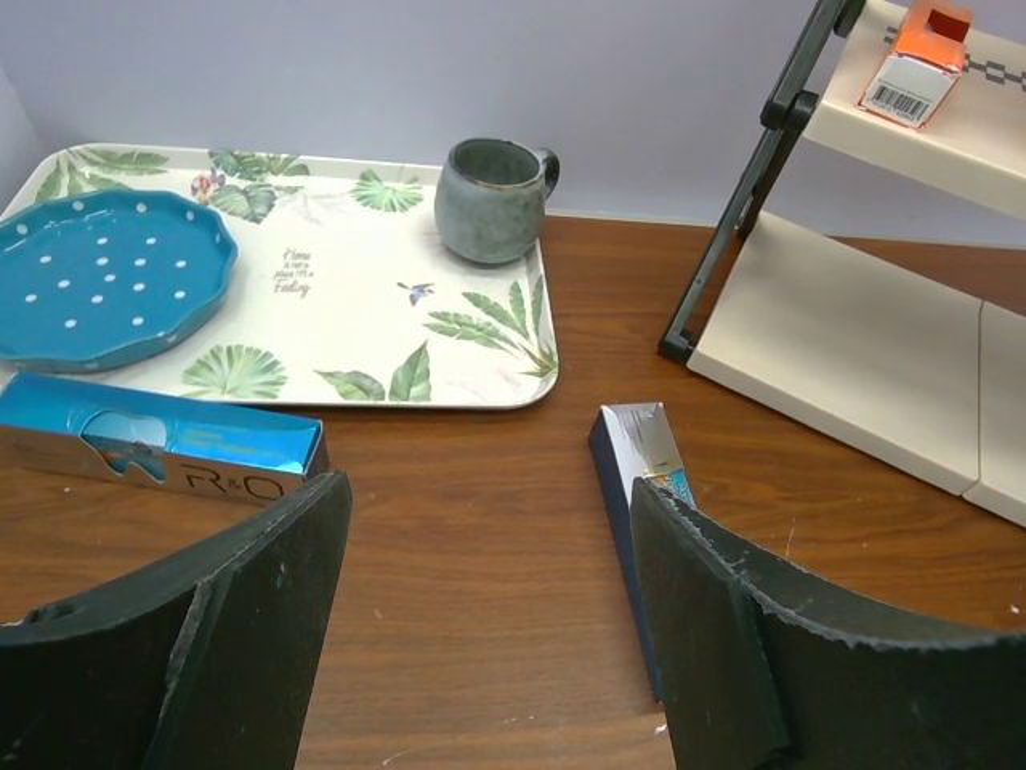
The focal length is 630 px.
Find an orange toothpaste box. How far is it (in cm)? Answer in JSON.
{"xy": [920, 71], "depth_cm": 32.3}
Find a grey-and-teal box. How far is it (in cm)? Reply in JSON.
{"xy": [61, 425], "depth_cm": 36.1}
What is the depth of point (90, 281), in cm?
47.7
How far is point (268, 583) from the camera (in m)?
0.10
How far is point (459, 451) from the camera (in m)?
0.45
